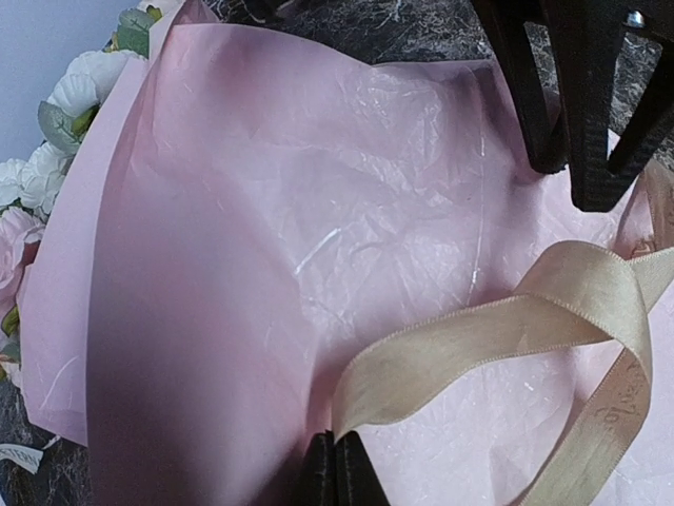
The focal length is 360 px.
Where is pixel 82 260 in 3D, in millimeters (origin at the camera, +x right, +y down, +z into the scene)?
(-99, 3, 123)

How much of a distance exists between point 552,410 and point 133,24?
0.321 meters

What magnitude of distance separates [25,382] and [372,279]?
16.9cm

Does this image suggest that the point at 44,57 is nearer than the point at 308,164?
No

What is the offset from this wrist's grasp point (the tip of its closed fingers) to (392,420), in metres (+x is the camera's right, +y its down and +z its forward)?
(0.017, -0.005, 0.006)

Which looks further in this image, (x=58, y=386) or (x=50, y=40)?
(x=50, y=40)

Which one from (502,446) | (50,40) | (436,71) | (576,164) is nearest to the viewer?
(576,164)

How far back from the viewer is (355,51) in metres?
0.225

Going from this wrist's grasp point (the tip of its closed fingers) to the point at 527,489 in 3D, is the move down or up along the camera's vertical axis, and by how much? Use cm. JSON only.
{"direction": "down", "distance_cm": 3.1}

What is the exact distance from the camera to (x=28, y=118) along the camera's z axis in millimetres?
286

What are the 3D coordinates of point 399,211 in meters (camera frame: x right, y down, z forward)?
(0.026, -0.015, 0.127)

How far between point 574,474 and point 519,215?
0.330 feet

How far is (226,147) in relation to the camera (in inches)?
5.07

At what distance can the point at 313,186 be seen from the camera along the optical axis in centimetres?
12.9

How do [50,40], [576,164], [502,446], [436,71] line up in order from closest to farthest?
[576,164] → [502,446] → [436,71] → [50,40]

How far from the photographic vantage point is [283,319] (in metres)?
0.114

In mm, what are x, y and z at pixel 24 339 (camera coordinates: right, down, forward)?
(-138, 39, 121)

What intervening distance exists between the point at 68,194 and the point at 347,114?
122 millimetres

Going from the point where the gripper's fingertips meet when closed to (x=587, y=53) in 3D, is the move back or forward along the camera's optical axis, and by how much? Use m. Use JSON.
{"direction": "back", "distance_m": 0.034}

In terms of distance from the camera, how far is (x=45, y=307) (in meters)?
0.120

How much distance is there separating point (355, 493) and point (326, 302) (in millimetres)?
67

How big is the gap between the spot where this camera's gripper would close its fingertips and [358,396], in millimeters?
16

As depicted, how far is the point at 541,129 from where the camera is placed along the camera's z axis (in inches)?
4.50

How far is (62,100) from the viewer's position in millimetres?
137

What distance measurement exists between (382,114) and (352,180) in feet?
0.103

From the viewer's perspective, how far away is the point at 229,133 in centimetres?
12.9

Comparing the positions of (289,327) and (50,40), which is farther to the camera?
(50,40)
